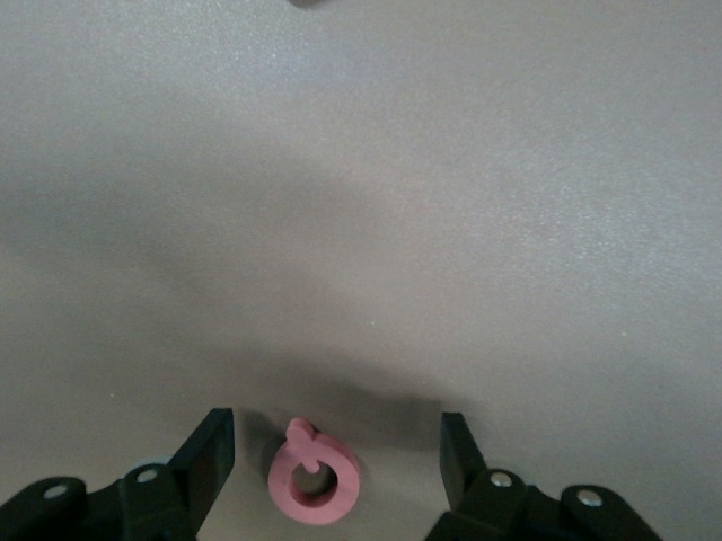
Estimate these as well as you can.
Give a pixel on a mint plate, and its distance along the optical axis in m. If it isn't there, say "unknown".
unknown

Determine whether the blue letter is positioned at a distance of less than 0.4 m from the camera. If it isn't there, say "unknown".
unknown

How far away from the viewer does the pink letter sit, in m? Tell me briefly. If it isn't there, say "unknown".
From the viewpoint of this photo, the pink letter is 0.159 m away.

